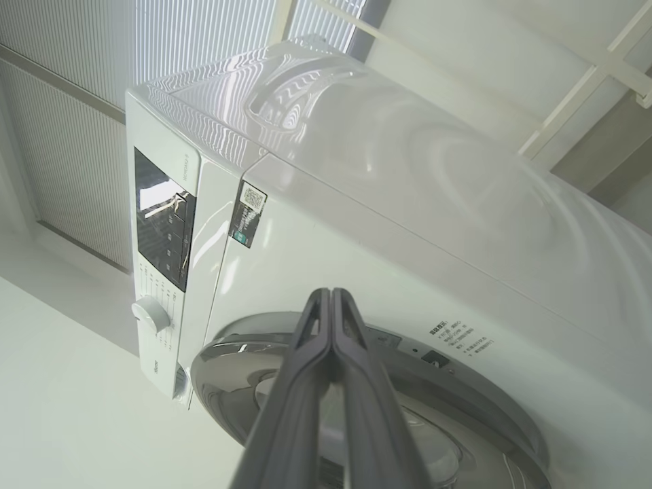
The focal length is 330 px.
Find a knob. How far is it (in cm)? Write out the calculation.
Location: (149, 313)
Edge pixels: (138, 299), (162, 329)
Size in pixels = √((162 - 138)² + (329 - 299)²) = 38 px
Real size ≈ 5.1 cm
Depth = focal length × real size / size in pixels = 330 × 5.1 / 38 = 44.3 cm
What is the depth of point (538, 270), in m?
0.288
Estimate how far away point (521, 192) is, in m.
0.381
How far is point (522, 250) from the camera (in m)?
0.300
